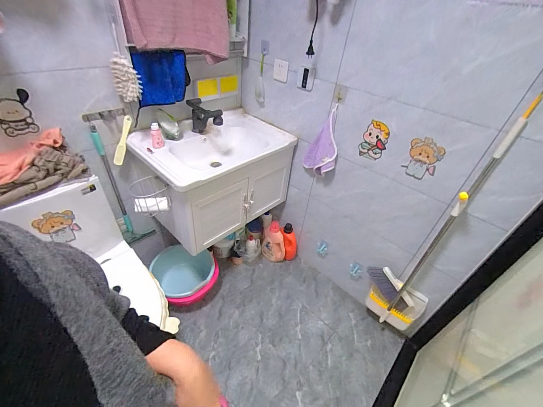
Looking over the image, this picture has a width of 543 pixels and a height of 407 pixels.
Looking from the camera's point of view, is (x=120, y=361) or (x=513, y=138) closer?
(x=120, y=361)

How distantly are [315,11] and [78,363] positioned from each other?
1.11 metres

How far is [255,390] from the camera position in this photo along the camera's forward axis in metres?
1.20

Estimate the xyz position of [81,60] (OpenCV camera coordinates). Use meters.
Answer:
(-0.645, -0.487, 0.857)

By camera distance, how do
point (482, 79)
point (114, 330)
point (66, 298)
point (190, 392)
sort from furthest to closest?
point (482, 79), point (190, 392), point (114, 330), point (66, 298)

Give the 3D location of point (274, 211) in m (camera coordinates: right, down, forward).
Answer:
(0.019, 0.055, 1.703)

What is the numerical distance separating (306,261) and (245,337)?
0.64m

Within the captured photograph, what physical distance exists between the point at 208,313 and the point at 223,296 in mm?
123

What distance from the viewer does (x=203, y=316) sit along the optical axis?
1.40 metres

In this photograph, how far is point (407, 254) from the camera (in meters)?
1.19

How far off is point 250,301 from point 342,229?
27.35 inches

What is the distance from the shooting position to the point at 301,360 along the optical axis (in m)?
1.30

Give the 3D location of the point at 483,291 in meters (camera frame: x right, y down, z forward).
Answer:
(0.869, 0.363, 1.042)

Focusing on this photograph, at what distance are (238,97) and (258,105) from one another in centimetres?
12.1

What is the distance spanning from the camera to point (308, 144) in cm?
129.9

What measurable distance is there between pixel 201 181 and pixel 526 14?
1032 mm

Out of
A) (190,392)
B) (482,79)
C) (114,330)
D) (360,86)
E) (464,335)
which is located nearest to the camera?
(114,330)

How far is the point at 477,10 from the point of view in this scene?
679 millimetres

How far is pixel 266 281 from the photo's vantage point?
1.63 m

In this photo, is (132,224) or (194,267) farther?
(194,267)

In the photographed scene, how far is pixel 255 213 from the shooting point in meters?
1.39

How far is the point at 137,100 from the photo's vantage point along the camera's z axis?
0.96m

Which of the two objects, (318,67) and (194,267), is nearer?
(318,67)
